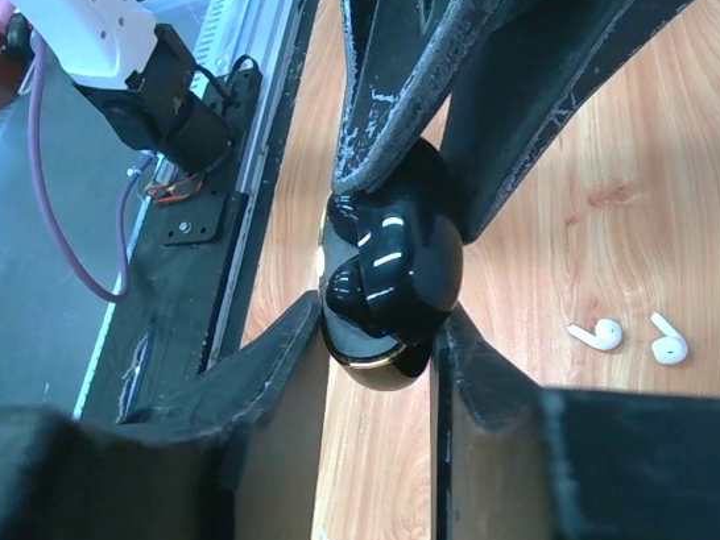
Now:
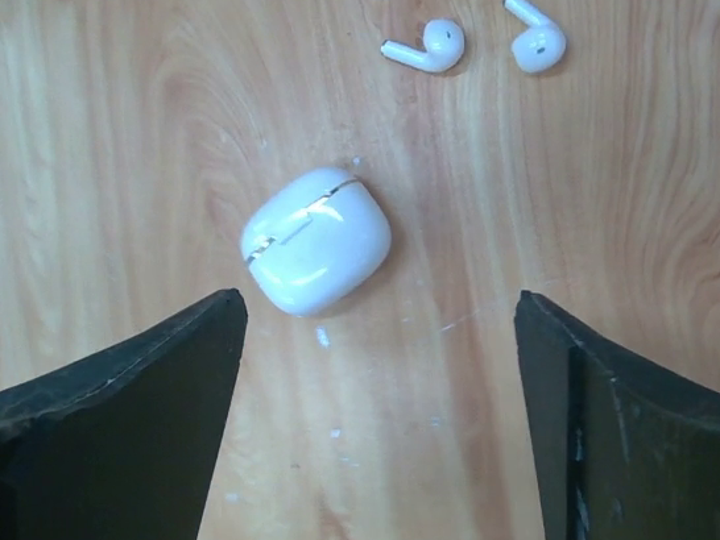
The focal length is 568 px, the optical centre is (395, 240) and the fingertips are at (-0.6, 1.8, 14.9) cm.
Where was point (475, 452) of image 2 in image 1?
out of view
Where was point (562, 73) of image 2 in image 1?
[684, 368]
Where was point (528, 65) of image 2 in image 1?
[661, 358]
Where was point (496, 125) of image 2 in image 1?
[636, 391]
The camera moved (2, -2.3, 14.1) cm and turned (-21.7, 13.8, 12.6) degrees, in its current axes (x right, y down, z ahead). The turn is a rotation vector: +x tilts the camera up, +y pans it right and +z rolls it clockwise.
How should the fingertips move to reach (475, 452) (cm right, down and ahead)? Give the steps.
In image 1: out of view, so can't triangulate
Estimated depth ≈ 21.0 cm
Right of the camera = (x - centre x) · depth / focal length = (475 - 395) · 21.0 / 568 = 3.0 cm
Down from the camera = (y - centre y) · depth / focal length = (452 - 240) · 21.0 / 568 = 7.8 cm
From the fingertips = (right, down, depth) - fingertips = (3.0, 7.8, 21.0) - (-0.6, 1.8, 14.9) = (3.6, 6.0, 6.1) cm
Would the fingertips close on that exact spot? no
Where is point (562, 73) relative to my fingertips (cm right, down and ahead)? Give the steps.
In image 1: (684, 368)
Lens distortion: small, but the point shifts too little to triangulate reliably
Estimated depth ≈ 20.3 cm
Right of the camera = (x - centre x) · depth / focal length = (562 - 395) · 20.3 / 568 = 6.0 cm
Down from the camera = (y - centre y) · depth / focal length = (73 - 240) · 20.3 / 568 = -6.0 cm
From the fingertips = (right, down, depth) - fingertips = (6.0, -6.0, 20.3) - (-0.6, 1.8, 14.9) = (6.6, -7.8, 5.4) cm
Would the fingertips close on that exact spot? no
